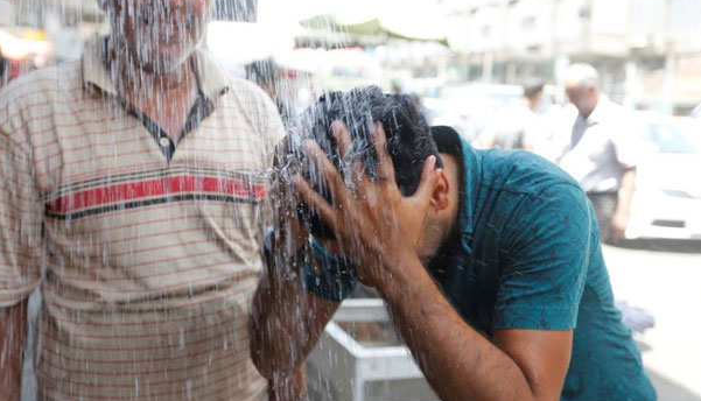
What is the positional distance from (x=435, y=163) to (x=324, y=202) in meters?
0.29

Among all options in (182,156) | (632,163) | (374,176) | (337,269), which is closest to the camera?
(374,176)

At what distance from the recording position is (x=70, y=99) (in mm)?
1763

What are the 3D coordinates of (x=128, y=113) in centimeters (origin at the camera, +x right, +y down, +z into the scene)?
(-58, -23, 180)

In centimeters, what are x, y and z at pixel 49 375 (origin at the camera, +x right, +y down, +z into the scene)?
(-78, 45, 177)

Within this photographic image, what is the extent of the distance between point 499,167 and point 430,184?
23 cm

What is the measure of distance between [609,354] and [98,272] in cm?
123

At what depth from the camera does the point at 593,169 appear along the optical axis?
5197 millimetres

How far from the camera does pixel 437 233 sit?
1402 mm

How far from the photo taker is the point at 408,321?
119 cm

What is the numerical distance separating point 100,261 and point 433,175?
3.00 ft

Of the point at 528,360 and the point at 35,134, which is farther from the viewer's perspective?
the point at 35,134

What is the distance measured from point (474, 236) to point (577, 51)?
42.9 meters

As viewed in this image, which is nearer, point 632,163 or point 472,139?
point 632,163

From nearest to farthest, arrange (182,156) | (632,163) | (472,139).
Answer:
1. (182,156)
2. (632,163)
3. (472,139)

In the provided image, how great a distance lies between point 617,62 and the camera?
129 feet

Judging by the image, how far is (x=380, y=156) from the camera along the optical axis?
120 centimetres

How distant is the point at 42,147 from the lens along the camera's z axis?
5.53ft

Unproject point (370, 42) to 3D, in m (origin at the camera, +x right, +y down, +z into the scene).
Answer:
(0.28, -2.25, 9.68)

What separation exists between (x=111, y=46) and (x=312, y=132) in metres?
0.84

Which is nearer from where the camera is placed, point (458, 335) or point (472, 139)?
point (458, 335)

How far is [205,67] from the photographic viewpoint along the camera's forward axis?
6.48ft

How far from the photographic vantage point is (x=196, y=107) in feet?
6.20
